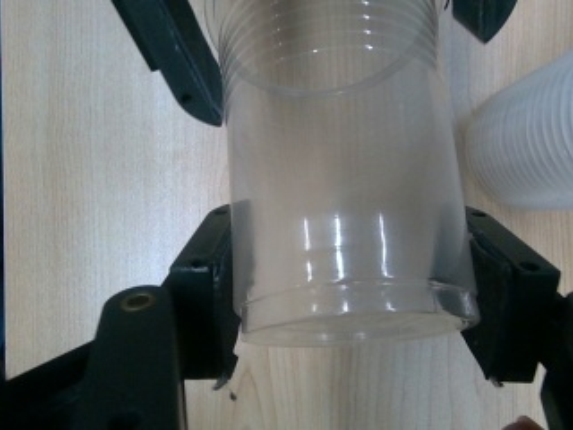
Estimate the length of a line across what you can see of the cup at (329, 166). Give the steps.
Physical size ≈ 5.0 cm
Edges: (231, 177), (456, 154)
Apparent size = √((456 − 231)² + (177 − 154)²) = 226 px
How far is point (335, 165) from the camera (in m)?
0.07
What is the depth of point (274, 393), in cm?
21.1
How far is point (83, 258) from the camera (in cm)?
20.6
